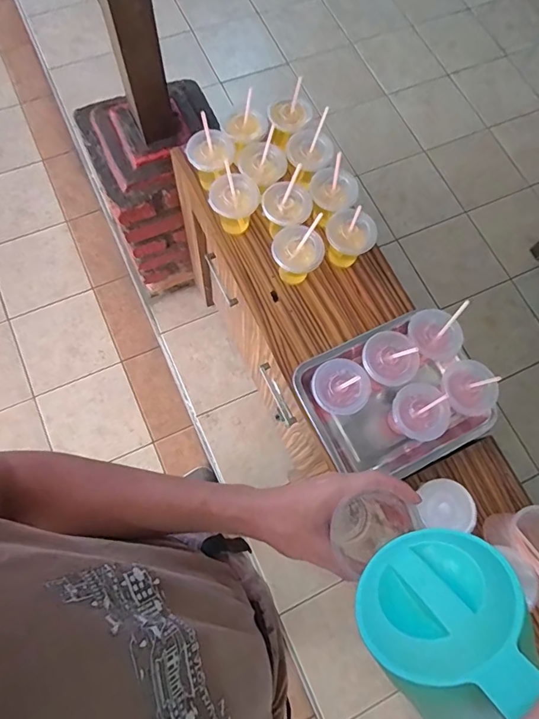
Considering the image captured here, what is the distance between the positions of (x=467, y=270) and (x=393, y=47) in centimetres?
102.0

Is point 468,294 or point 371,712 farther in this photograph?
point 468,294

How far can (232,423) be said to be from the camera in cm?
136.7

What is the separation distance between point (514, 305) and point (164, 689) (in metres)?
1.611

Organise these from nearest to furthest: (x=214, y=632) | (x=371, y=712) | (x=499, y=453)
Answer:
(x=214, y=632), (x=499, y=453), (x=371, y=712)

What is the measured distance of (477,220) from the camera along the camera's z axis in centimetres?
164.3

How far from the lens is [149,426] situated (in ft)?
4.807

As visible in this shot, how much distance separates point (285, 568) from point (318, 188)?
38.25 inches

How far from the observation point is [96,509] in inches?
16.43

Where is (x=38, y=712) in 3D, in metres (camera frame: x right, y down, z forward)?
(-0.102, 0.156, 0.200)

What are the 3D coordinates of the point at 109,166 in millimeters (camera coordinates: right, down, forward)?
(-383, -463, 1089)

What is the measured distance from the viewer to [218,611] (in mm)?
386

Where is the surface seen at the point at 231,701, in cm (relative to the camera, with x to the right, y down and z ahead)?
(-2.9, 25.5, 33.8)

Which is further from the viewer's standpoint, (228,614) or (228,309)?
(228,309)

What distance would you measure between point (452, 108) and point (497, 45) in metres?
0.373

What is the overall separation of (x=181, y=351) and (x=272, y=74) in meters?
1.204

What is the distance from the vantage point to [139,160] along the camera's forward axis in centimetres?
105.6

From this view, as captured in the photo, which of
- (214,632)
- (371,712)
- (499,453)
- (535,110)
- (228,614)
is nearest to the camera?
(214,632)

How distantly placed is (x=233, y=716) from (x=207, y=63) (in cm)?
203.7

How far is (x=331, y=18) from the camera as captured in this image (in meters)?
1.845

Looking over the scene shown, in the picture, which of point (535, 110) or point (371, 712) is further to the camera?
point (535, 110)

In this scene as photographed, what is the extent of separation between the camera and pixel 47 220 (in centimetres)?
165.3

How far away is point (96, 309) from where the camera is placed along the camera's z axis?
157.5 cm
